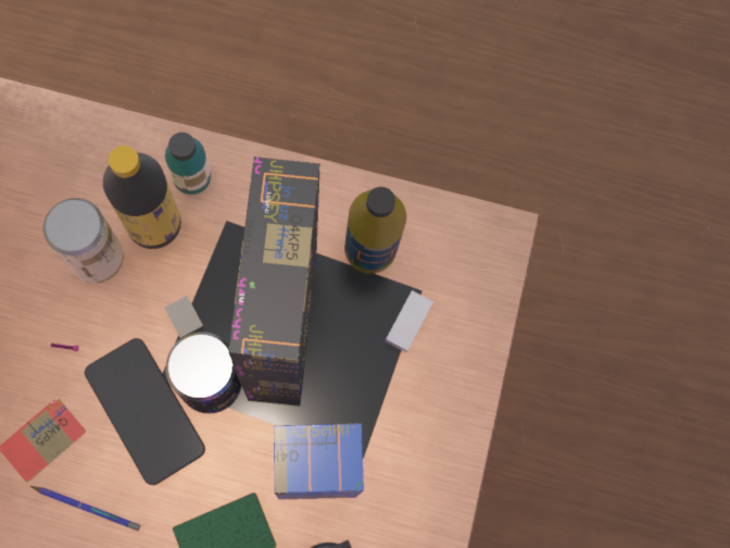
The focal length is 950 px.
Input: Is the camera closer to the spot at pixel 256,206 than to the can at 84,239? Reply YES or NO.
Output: YES.
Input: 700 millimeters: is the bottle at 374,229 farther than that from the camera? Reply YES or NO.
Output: YES.
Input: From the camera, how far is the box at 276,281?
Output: 831 millimeters.
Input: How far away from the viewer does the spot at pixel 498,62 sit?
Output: 1908 millimeters.
